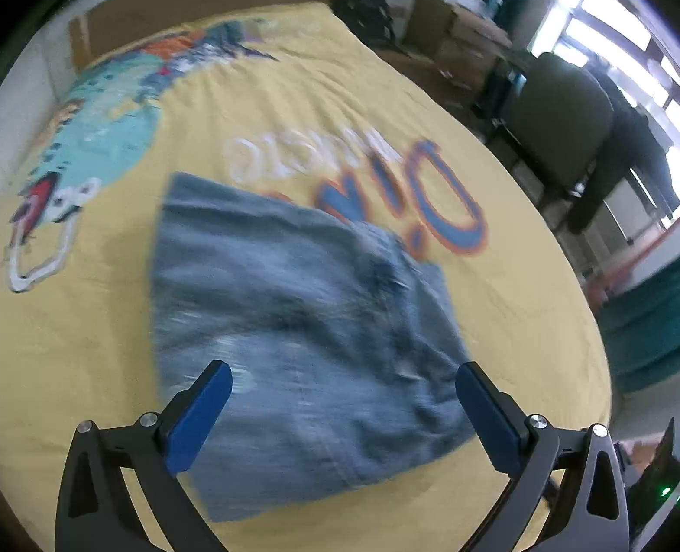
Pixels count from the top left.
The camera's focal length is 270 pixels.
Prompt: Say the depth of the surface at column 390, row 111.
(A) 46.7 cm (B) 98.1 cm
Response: A

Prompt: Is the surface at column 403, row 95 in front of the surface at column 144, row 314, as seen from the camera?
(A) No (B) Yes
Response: A

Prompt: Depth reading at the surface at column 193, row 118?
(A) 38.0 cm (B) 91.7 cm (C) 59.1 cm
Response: A

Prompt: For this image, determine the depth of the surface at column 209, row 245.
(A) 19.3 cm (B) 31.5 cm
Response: A

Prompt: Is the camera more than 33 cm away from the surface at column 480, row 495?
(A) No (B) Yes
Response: A

